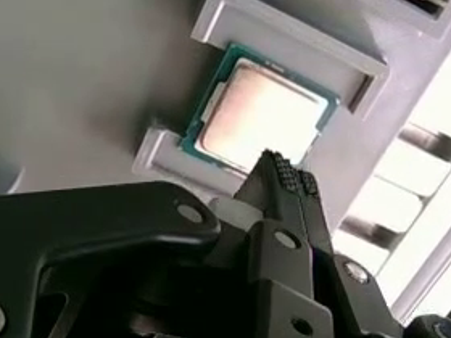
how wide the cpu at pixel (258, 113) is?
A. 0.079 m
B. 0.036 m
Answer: B
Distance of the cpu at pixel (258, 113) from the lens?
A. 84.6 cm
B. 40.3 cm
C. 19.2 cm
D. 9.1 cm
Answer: C
